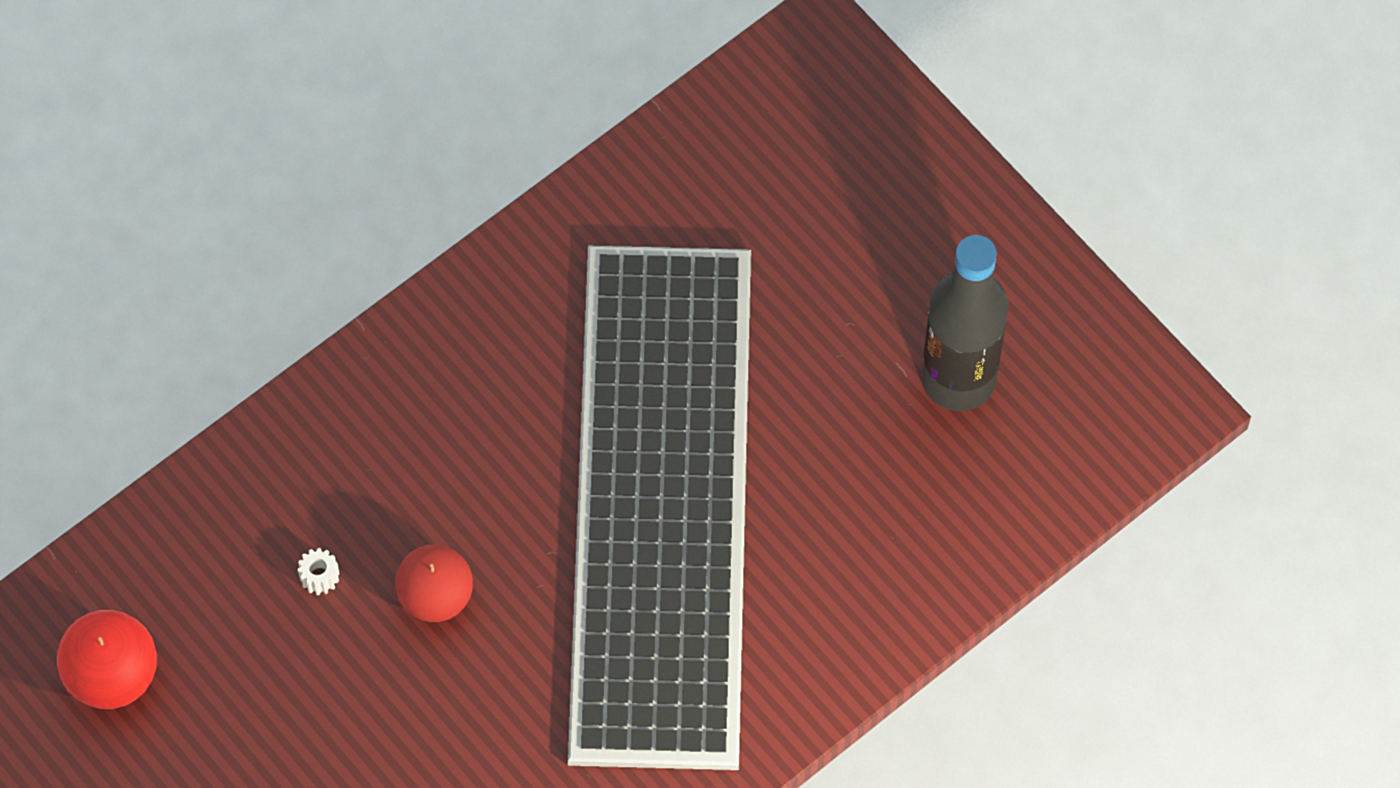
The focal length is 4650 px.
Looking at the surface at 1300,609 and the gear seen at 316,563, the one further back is the surface at 1300,609.
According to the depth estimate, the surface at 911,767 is fourteen feet from the camera.
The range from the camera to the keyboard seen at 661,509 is twelve feet.
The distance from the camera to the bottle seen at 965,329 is twelve feet.
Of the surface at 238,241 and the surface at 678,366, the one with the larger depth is the surface at 238,241.
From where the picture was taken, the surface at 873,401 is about twelve feet away.
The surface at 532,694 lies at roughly twelve feet from the camera.
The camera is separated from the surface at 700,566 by twelve feet.
